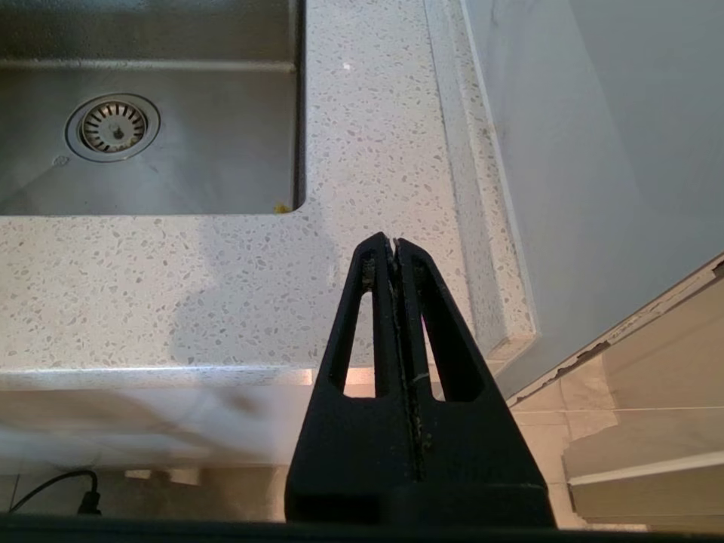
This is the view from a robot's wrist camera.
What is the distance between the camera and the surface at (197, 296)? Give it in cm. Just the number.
29.4

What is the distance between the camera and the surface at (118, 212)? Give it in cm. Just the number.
54.1

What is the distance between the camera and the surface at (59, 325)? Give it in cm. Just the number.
28.2

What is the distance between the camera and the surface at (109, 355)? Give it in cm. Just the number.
27.5

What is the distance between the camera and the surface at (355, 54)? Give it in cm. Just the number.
36.2

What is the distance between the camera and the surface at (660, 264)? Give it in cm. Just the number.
15.6

